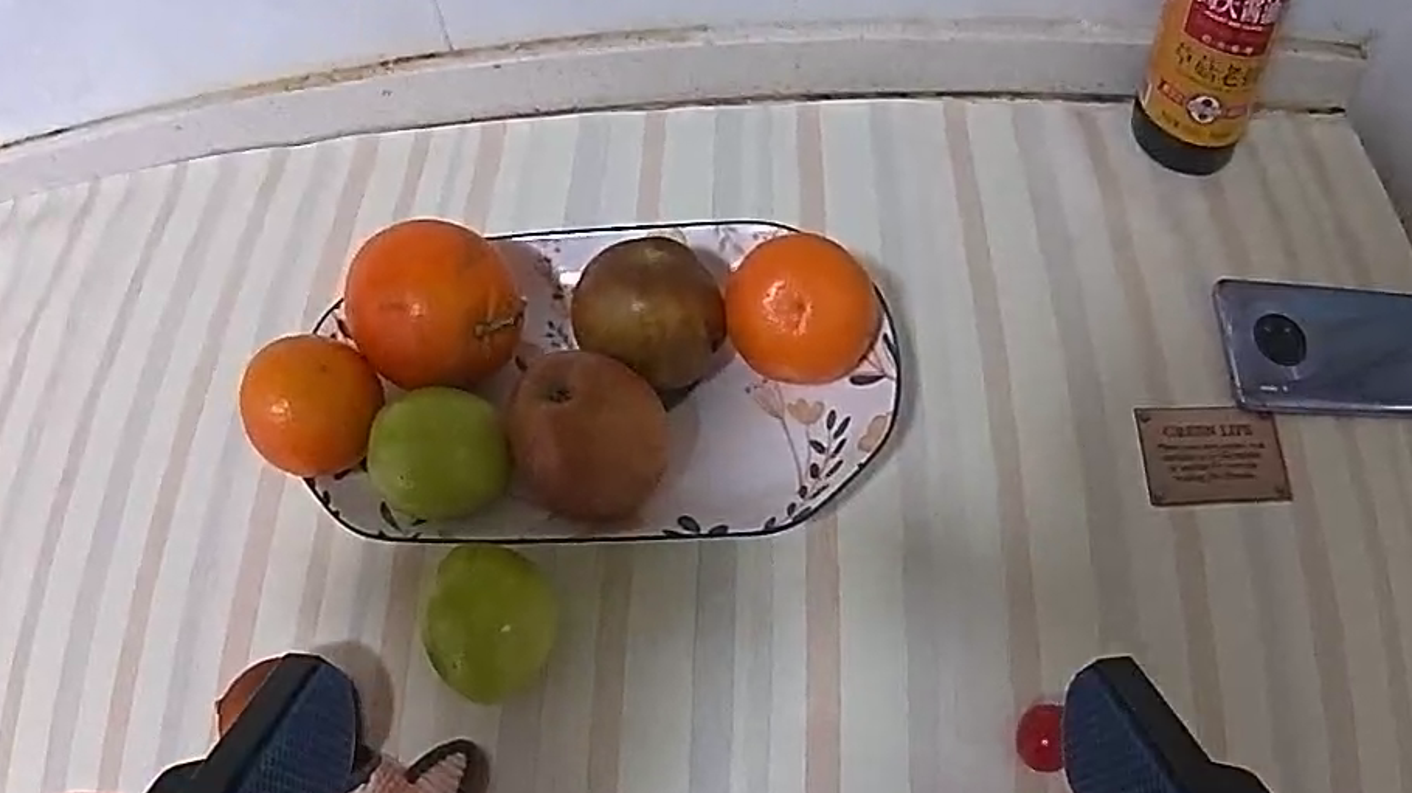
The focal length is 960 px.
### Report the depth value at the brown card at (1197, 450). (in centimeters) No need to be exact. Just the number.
40

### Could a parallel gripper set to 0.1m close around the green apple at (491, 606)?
Yes.

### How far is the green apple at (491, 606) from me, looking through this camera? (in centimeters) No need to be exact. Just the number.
35

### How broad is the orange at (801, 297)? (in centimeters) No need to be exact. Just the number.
6

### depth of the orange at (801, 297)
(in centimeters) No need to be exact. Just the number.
39

